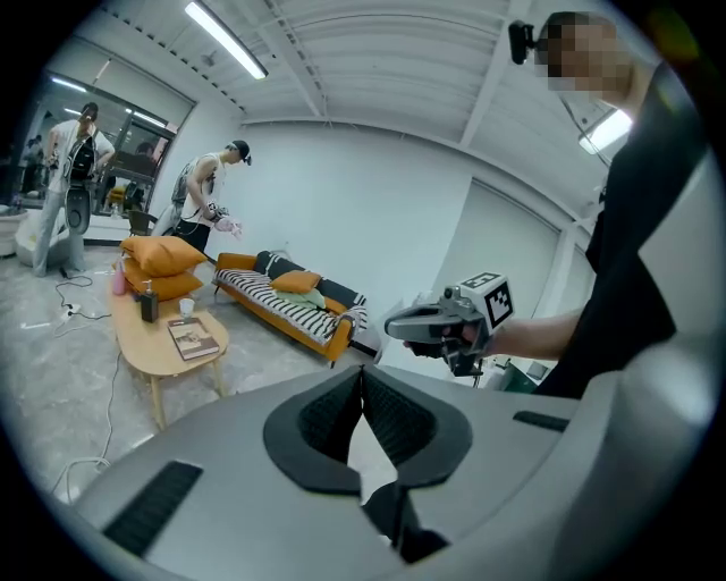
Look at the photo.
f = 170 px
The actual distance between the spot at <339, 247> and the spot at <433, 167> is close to 1.48 m.
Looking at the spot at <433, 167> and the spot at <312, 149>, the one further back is the spot at <312, 149>.
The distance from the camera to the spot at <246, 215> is 2.29 m.
